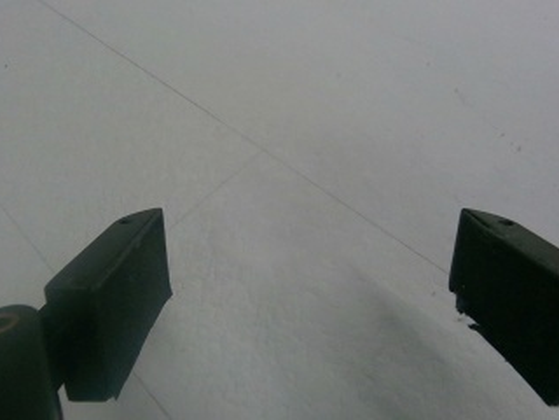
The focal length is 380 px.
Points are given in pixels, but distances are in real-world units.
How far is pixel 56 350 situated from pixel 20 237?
0.104 m

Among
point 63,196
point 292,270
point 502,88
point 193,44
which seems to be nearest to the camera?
point 292,270

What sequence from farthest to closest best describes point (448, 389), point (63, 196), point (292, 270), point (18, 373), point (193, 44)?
point (193, 44), point (63, 196), point (292, 270), point (448, 389), point (18, 373)

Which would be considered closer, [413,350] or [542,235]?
[413,350]

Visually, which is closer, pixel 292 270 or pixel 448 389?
pixel 448 389

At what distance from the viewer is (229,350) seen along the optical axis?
0.398 ft

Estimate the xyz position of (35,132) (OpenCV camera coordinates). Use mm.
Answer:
(-116, -37, 178)

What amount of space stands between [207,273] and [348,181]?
6.8cm

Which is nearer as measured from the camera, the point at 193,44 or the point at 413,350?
the point at 413,350

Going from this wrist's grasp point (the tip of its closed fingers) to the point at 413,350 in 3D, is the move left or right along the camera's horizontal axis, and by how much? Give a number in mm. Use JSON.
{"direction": "right", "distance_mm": 35}

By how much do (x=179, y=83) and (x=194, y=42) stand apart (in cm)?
3.5

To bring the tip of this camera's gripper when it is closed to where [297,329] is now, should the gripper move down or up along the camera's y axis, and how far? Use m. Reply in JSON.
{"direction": "down", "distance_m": 0.031}

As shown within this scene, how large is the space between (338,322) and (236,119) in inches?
4.05

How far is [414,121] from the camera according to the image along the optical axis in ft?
0.573

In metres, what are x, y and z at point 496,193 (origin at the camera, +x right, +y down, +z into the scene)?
(0.087, -0.007, 0.153)

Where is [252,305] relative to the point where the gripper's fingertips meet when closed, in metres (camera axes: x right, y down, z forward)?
(-0.017, 0.024, 0.017)

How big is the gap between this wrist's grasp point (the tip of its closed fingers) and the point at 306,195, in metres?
0.043

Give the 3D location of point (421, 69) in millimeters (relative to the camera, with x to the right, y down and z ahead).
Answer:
(73, -72, 194)

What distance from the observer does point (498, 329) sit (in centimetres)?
8.2

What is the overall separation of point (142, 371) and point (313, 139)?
4.46 inches

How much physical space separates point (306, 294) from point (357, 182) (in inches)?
2.07

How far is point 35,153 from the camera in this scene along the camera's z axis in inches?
6.72

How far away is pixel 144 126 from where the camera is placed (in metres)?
0.177

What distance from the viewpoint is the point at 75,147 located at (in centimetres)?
17.1

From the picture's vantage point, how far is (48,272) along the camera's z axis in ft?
0.453

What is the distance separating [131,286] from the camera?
78mm

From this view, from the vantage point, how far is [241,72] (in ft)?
0.644
